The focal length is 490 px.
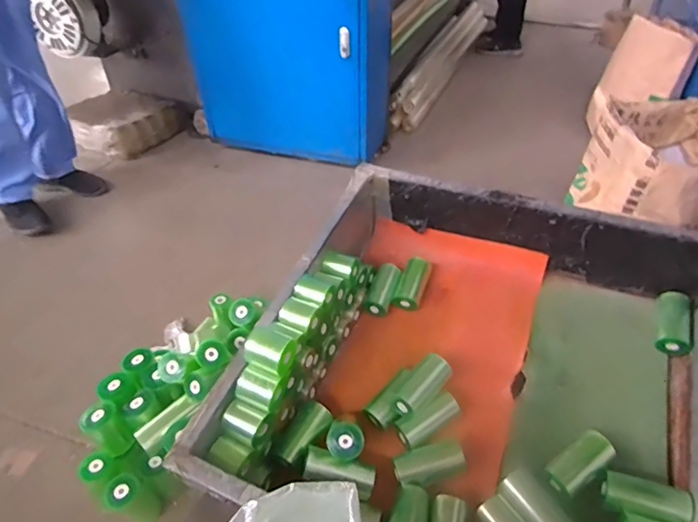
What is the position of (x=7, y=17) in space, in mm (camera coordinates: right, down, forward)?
(-949, -678, 1361)

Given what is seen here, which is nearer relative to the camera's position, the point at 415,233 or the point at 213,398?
the point at 213,398

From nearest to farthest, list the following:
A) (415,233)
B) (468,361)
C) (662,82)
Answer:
(468,361), (415,233), (662,82)

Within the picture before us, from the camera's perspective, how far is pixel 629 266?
107.3 cm

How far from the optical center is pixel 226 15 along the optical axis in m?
1.585

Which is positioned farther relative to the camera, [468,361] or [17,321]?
[17,321]

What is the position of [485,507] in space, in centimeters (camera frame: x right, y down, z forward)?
(22.5, 40.6, 80.6)

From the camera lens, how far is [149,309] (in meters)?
1.376

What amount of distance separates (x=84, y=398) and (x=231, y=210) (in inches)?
30.91

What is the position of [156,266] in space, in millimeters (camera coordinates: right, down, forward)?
(-590, 18, 1496)

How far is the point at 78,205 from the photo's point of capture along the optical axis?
1.598 metres

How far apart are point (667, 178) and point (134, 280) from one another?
1.369 metres

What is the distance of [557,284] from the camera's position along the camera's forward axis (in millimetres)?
1108

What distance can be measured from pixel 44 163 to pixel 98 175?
19.3 centimetres

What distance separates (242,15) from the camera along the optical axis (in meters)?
1.570

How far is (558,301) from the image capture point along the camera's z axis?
108.0 cm

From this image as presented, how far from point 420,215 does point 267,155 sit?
2.735 feet

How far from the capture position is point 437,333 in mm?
1083

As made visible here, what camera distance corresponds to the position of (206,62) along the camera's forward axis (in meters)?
1.709

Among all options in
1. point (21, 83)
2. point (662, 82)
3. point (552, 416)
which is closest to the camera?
point (552, 416)

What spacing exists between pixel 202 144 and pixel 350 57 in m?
0.713

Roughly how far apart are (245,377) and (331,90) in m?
1.092

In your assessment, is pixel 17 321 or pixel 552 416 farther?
pixel 17 321
